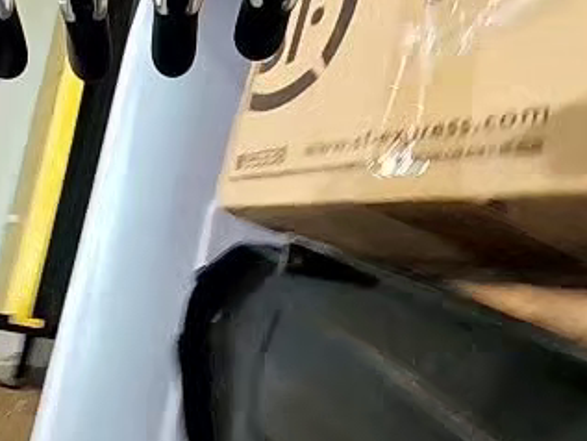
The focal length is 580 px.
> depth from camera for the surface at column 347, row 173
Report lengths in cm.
Roughly 21.9 cm.
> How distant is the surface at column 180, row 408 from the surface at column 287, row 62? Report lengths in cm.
Roughly 18.2 cm.
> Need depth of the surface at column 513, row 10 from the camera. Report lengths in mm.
Roughly 177 mm.
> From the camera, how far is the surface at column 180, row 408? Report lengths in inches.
Roughly 11.9 in.
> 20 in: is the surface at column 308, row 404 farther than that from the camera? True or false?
False.
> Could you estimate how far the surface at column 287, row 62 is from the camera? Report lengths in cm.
Roughly 26.3 cm.
